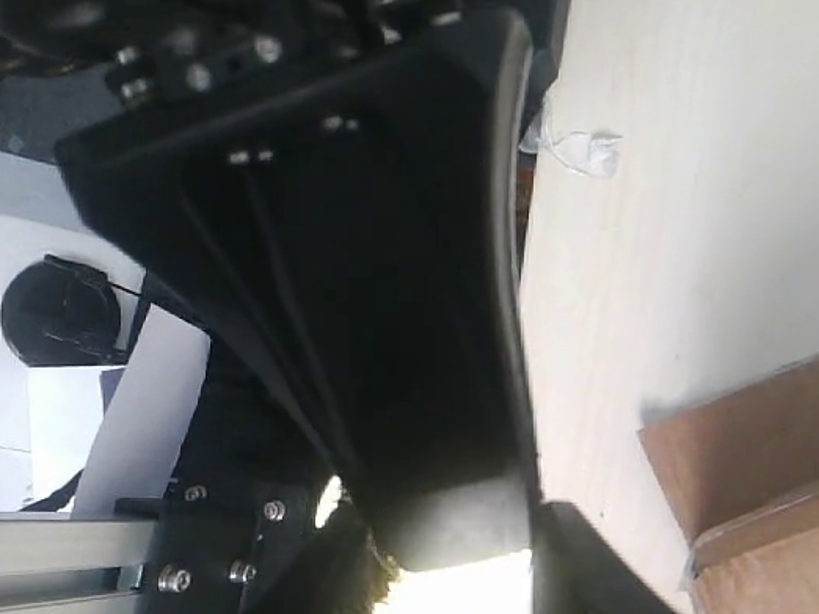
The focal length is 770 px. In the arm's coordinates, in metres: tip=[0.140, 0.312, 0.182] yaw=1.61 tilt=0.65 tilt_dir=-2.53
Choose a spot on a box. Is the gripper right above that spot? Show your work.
Box: at (802, 577)
Going straight down, the gripper lands at: (456, 566)
Offset right in the picture ≈ 0.053 m
Offset up in the picture ≈ -0.007 m
Picture right, in the arm's axes = (cos(yaw), sin(yaw)) = (cos(1.61), sin(1.61)) = (-0.039, 0.999)
Picture up, in the arm's axes = (-sin(yaw), cos(yaw)) = (-0.999, -0.039)
Move = offset right * picture right + offset up * picture up = 0.053 * (-0.039, 0.999) + (-0.007) * (-0.999, -0.039) = (0.005, 0.053) m
New position = tip + move = (0.140, 0.312) + (0.005, 0.053) = (0.145, 0.365) m
Distance to move = sqrt(0.005^2 + 0.053^2) = 0.053 m
Lined up (within 0.02 m)? 0.053 >= 0.02, so no
